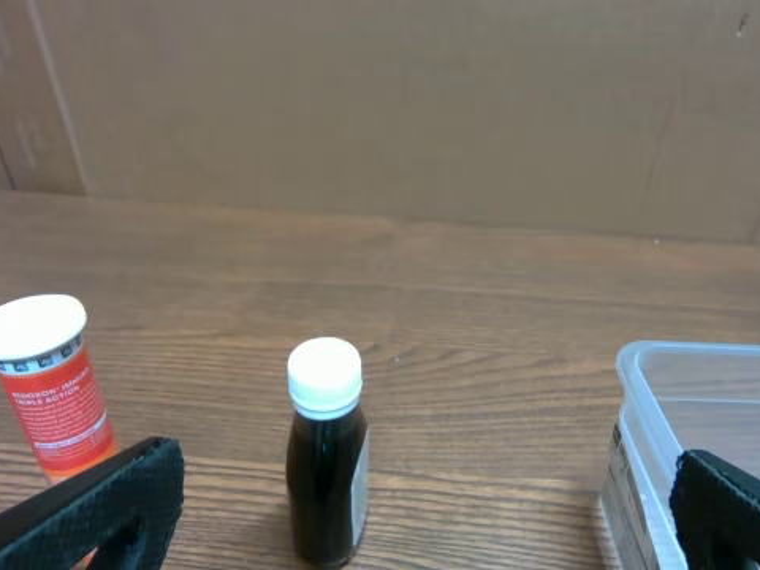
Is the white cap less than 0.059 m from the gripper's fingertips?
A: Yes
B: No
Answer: B
